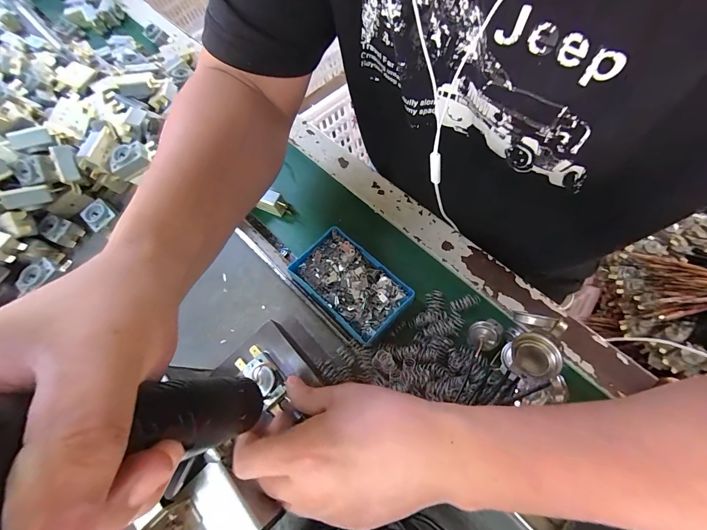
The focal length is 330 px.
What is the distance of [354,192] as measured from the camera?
0.398 meters

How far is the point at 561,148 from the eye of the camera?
0.715 ft

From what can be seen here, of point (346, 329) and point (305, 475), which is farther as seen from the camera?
point (346, 329)

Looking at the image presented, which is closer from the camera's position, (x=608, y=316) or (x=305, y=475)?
(x=305, y=475)

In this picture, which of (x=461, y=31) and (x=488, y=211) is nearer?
(x=461, y=31)

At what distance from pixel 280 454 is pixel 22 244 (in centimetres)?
36.1

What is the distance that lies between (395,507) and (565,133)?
0.253 metres

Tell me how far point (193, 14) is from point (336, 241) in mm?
1286

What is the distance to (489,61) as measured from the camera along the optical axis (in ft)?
0.664

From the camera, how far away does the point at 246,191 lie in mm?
249

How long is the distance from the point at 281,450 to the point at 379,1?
30.1 cm

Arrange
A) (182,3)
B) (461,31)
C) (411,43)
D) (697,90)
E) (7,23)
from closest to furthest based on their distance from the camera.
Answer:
(697,90) → (461,31) → (411,43) → (7,23) → (182,3)

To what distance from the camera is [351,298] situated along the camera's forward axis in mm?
341

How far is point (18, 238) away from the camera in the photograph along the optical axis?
357mm

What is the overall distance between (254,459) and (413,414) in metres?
0.097

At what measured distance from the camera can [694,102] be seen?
15.0cm

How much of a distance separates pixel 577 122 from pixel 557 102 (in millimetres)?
19

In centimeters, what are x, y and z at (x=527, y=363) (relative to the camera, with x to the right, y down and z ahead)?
(10.3, 5.8, 19.6)

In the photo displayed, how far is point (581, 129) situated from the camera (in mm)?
202

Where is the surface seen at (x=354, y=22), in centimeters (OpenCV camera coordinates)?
(0.1, -19.1, 25.8)

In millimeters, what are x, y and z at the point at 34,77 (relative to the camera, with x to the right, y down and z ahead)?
(-401, -237, 432)

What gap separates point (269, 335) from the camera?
294mm

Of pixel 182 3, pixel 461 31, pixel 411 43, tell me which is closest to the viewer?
pixel 461 31
